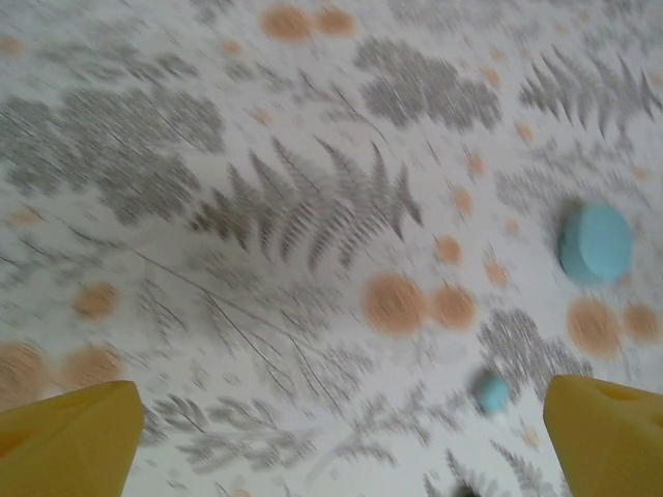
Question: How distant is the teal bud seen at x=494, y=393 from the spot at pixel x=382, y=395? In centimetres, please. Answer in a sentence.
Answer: In the real scene, the spot at pixel x=382, y=395 and the teal bud seen at x=494, y=393 are separated by 6.7 centimetres, point to point.

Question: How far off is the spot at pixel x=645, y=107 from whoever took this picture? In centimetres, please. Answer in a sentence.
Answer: The spot at pixel x=645, y=107 is at a depth of 37.4 centimetres.

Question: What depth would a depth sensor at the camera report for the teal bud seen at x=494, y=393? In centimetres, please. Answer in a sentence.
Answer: The distance from the camera to the teal bud seen at x=494, y=393 is 24.0 centimetres.

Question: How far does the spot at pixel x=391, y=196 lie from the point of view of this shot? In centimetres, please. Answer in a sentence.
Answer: The spot at pixel x=391, y=196 appears at a camera distance of 28.7 centimetres.

